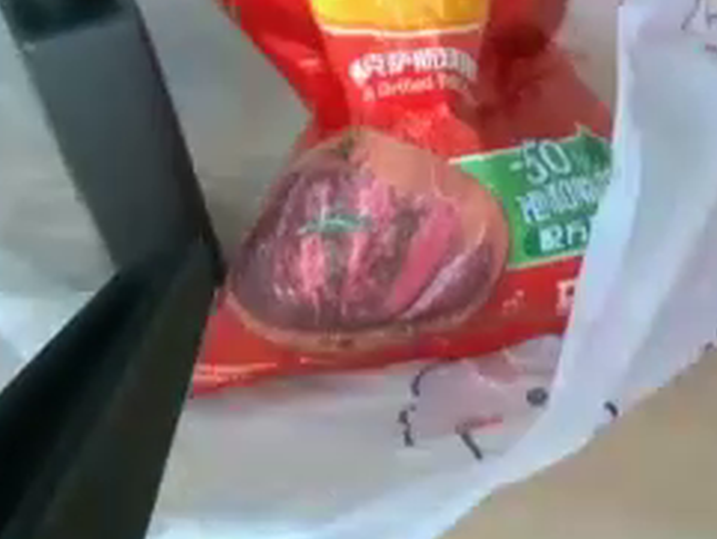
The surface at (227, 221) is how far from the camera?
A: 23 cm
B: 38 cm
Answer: B
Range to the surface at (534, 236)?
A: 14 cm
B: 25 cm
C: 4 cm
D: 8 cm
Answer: B
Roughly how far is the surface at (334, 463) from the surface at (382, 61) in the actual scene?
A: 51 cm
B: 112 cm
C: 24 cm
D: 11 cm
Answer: D
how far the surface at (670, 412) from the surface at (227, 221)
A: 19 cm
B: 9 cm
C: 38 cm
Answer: A
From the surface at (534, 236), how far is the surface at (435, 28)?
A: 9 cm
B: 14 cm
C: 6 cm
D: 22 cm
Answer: C
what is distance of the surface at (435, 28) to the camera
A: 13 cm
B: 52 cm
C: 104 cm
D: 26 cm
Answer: D
